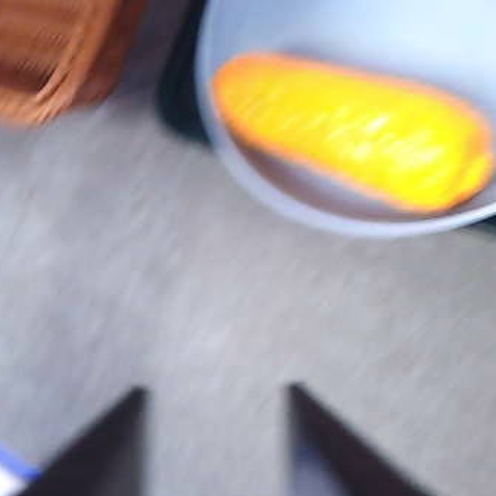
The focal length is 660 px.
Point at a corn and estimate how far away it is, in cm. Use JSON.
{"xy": [356, 134], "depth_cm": 26.8}
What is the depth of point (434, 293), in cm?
28.9
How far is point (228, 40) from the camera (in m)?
0.338
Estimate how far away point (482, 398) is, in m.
0.271
